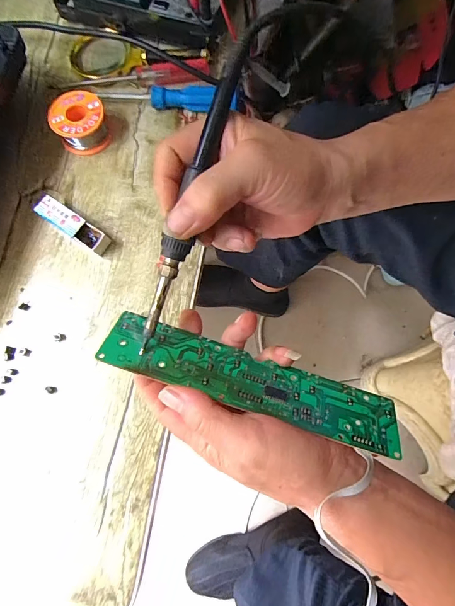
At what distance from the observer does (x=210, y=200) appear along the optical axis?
7.95 inches

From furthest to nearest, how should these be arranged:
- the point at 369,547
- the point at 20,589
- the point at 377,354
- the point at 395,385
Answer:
the point at 377,354, the point at 395,385, the point at 20,589, the point at 369,547

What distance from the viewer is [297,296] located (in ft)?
2.651

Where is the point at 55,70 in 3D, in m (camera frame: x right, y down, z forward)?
(-0.193, -0.261, 0.395)

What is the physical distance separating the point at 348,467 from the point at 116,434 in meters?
0.186

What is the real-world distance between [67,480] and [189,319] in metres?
0.173

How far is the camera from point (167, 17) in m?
0.370

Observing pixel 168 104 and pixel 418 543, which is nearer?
pixel 418 543

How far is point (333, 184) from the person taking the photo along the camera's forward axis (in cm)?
23.3

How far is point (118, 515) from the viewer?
0.282 meters

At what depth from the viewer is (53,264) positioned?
337 mm

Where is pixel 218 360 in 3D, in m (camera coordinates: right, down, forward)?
(-0.006, 0.041, 0.249)

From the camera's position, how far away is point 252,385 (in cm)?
24.1

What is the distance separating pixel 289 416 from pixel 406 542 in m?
0.100

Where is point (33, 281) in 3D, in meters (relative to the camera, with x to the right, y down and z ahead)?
(-0.183, -0.021, 0.333)

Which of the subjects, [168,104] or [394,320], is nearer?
[168,104]

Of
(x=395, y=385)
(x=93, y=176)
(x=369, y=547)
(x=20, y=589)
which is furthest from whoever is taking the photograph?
(x=395, y=385)

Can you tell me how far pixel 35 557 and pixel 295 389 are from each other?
24.5cm

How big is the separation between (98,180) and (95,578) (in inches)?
13.76

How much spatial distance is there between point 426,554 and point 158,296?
22.8 cm

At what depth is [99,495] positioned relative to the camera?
287mm

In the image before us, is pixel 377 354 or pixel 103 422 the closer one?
pixel 103 422

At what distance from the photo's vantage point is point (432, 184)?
0.270 m
